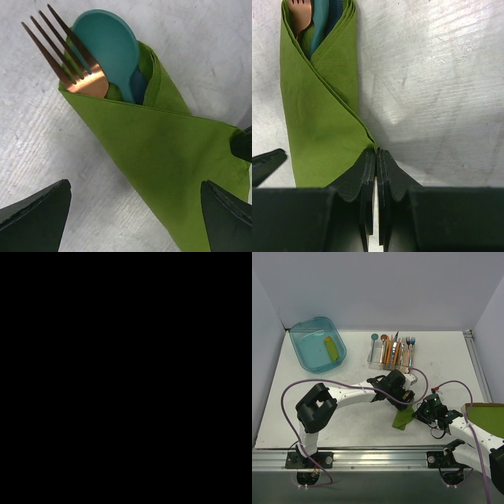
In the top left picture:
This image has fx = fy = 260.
fingertip plane to the fork near column 77, row 70 (cm) = 6.3
the folded green napkin near column 159, row 160 depth from viewpoint (cm) = 17.7
the folded green napkin near column 159, row 160 lateral position vs fingertips (cm; positive means right) = +1.5
lateral correction for the fork near column 77, row 70 = left
